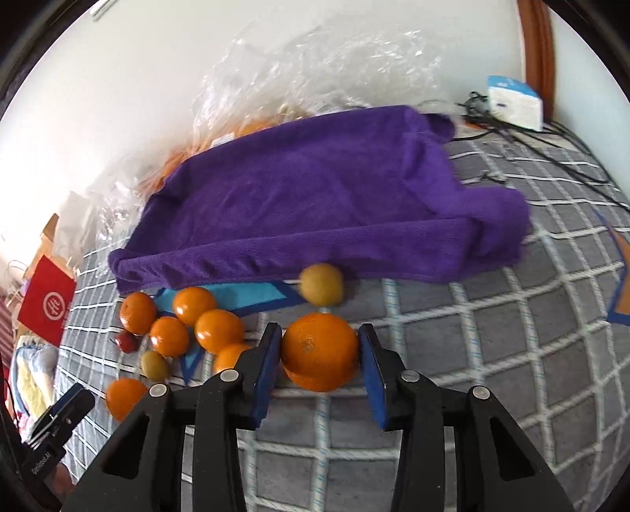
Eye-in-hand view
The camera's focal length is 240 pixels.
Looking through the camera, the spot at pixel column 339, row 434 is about 10.4cm away.
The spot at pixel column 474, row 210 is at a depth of 11.4cm.
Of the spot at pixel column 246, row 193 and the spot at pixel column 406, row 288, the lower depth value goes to the spot at pixel column 406, row 288.
